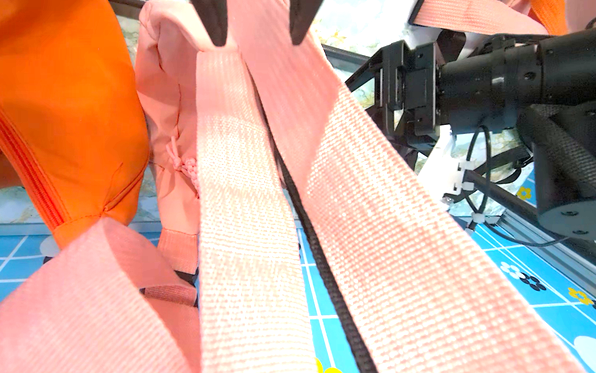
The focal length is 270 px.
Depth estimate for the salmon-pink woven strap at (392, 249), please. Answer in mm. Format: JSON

{"estimate_mm": 78}

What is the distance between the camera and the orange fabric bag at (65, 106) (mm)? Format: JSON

{"estimate_mm": 219}

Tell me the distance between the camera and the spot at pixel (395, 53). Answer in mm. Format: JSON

{"estimate_mm": 223}

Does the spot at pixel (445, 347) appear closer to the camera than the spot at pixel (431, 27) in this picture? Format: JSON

{"estimate": true}

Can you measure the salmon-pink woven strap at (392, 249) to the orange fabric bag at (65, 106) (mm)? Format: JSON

{"estimate_mm": 293}

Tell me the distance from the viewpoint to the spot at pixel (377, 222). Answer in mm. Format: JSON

{"estimate_mm": 81}

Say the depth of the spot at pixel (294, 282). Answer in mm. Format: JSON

{"estimate_mm": 85}

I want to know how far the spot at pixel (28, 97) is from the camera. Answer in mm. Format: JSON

{"estimate_mm": 200}

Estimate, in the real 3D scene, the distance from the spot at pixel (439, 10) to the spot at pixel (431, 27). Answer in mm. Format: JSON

{"estimate_mm": 36}

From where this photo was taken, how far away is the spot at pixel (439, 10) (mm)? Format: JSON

{"estimate_mm": 375}

